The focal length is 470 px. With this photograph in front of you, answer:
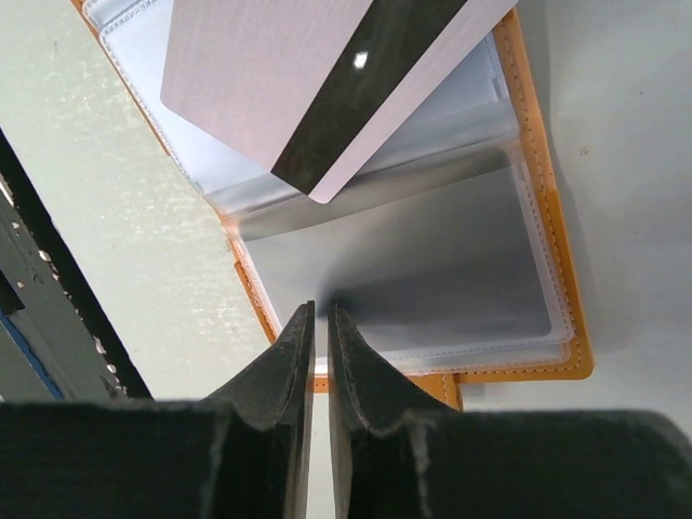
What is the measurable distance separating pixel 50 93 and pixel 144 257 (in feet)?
0.224

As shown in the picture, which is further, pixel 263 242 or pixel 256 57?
pixel 263 242

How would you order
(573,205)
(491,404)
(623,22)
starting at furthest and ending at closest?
(491,404) > (573,205) > (623,22)

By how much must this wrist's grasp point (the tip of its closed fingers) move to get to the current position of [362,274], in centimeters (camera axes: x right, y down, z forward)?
(1.3, -1.3, -1.1)

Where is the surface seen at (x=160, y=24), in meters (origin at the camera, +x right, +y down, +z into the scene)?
(-0.048, -0.061, 0.118)

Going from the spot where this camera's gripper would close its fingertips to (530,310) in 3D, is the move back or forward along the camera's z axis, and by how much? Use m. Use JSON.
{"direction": "back", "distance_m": 0.022}

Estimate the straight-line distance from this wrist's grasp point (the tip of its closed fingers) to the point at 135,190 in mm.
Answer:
85

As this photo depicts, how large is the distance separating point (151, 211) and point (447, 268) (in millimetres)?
112

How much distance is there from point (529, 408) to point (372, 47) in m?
0.127

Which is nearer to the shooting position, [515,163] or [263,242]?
[515,163]

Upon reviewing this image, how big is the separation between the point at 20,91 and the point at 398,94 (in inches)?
5.80

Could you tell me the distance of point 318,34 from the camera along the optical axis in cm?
9.8

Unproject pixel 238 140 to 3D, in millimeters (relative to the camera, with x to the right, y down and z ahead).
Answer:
(-28, -31, 122)

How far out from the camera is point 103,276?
201 millimetres

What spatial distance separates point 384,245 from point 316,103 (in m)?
0.044

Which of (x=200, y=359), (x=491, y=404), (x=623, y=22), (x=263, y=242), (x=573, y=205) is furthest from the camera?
(x=200, y=359)

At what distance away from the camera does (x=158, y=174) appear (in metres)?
0.162

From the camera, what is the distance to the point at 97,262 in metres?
0.198

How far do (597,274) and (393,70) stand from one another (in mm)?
79

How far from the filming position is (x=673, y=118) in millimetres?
107

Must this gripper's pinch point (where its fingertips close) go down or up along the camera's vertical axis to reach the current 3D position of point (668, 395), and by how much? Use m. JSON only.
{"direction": "down", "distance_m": 0.023}

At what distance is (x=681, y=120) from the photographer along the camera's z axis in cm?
10.6

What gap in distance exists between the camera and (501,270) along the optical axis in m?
0.124

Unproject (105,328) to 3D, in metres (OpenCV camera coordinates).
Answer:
(-0.118, 0.034, 0.222)

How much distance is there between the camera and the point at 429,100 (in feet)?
0.358

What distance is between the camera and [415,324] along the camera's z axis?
0.463ft

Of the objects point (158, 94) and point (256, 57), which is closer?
point (256, 57)
